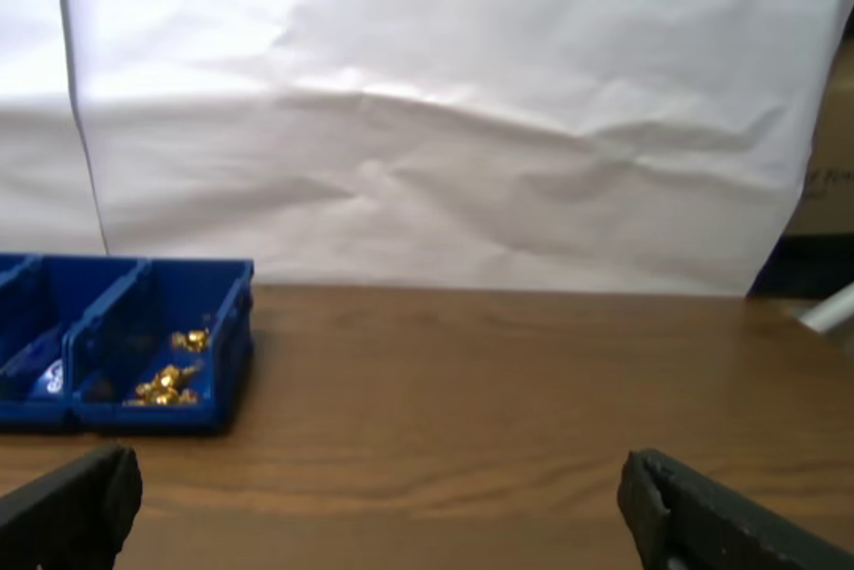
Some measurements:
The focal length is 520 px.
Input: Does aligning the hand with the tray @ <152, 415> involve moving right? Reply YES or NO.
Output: NO
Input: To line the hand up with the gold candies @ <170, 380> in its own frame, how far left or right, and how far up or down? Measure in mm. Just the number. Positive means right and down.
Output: [-180, 191]
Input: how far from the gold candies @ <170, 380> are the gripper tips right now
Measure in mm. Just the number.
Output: 368
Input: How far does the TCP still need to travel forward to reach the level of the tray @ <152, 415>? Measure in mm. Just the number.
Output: 200
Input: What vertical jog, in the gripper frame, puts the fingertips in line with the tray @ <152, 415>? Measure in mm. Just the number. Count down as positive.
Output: 175
